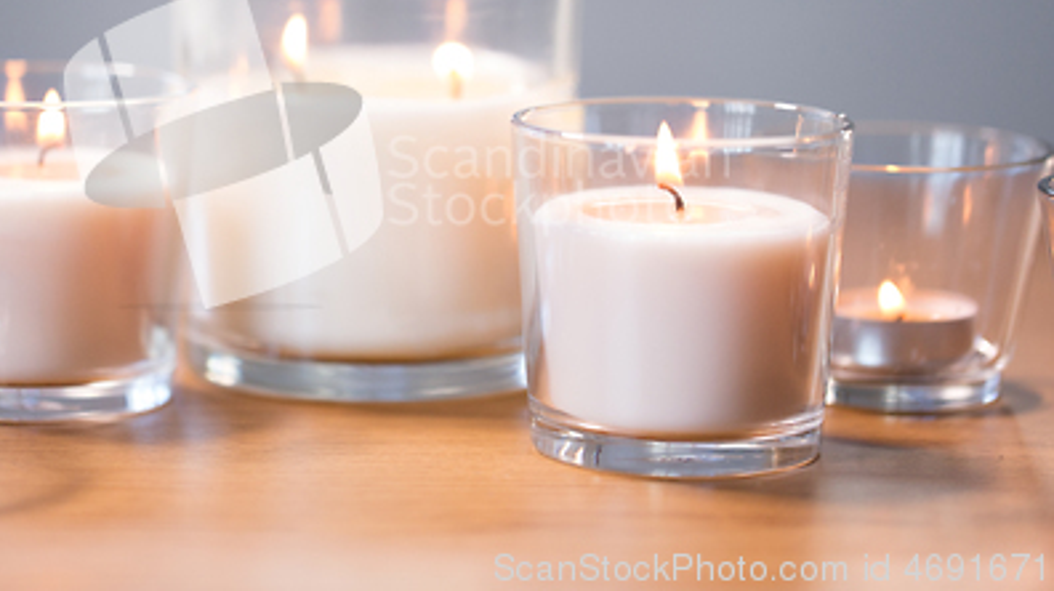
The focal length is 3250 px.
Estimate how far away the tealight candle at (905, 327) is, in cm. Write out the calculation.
Edges: (833, 321), (974, 334)
Physical size ≈ 3.6 cm
Size in pixels = √((974 − 833)² + (334 − 321)²) = 142 px
Distance = focal length × physical size / size in pixels = 3250 × 3.6 / 142 = 82.4 cm
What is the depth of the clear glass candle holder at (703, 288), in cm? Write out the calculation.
Edges: (682, 97), (682, 478)
Physical size ≈ 9.0 cm
Size in pixels = 478 − 97 = 381 px
Distance = focal length × physical size / size in pixels = 3250 × 9.0 / 381 = 76.8 cm
